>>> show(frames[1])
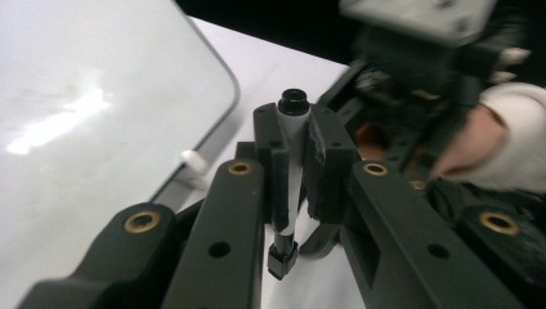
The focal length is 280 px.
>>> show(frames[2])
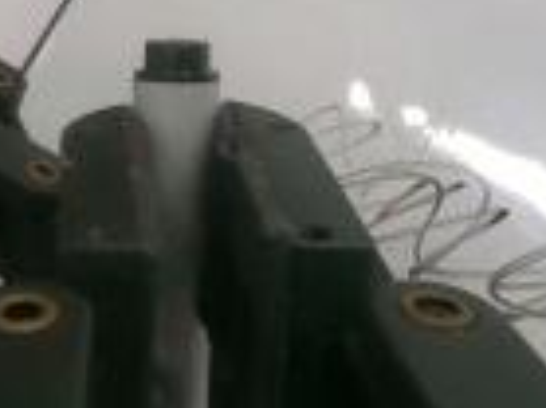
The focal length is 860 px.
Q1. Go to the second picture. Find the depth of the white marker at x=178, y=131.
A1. ~98 millimeters

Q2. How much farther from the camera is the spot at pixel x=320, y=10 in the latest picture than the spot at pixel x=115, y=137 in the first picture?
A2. 86 millimeters

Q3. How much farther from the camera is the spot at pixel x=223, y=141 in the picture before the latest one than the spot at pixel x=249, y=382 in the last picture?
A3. 206 millimeters

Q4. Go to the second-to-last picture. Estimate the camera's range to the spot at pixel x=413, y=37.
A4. ~128 millimeters

